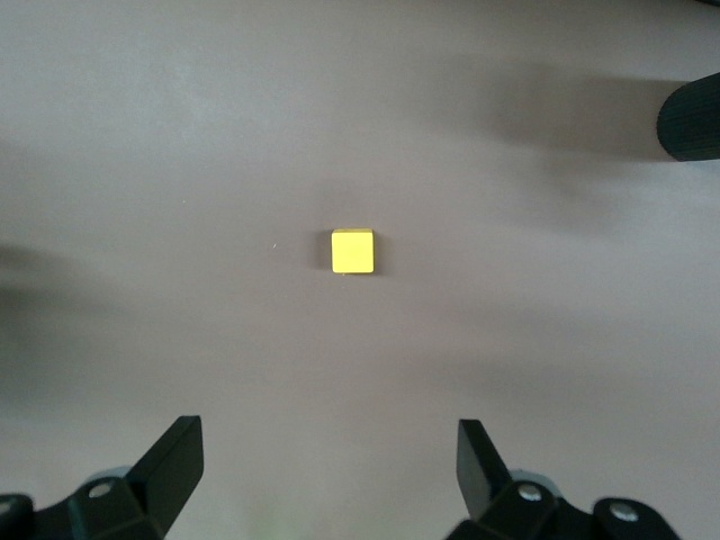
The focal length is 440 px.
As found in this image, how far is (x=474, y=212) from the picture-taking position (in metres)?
0.56

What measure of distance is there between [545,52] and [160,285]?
57.7cm

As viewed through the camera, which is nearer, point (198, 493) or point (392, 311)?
point (392, 311)

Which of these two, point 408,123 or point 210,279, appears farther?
point 210,279

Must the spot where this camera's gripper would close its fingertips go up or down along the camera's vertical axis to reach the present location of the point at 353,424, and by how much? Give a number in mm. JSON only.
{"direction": "down", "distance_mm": 161}

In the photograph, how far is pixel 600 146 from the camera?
54.6 cm

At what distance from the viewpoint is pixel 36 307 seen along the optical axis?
59.9cm

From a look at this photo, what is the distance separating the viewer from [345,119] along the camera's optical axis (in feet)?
1.79

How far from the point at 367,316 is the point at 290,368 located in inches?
5.17

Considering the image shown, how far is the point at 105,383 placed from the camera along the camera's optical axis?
619 millimetres

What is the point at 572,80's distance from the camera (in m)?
0.53

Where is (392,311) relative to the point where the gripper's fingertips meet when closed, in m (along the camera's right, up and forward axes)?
(0.050, 0.006, 0.428)

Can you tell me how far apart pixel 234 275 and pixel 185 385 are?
180 mm

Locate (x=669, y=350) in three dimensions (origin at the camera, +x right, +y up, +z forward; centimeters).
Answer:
(42.5, -10.9, 59.7)

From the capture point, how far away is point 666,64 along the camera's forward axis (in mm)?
526

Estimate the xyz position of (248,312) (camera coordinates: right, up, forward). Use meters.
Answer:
(-0.157, -0.055, 0.595)

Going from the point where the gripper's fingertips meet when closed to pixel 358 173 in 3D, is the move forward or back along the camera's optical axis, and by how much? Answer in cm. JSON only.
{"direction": "forward", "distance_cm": 39.4}

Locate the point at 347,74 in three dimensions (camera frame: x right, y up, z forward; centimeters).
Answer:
(-1.9, 24.3, 53.4)

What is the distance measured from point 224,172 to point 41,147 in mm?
240

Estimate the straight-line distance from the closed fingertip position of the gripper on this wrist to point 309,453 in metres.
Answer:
0.52

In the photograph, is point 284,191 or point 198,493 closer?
point 284,191

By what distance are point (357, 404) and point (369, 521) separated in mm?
196

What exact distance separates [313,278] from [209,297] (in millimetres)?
145

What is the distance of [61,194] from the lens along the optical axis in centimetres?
56.8

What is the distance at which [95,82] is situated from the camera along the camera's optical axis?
540mm
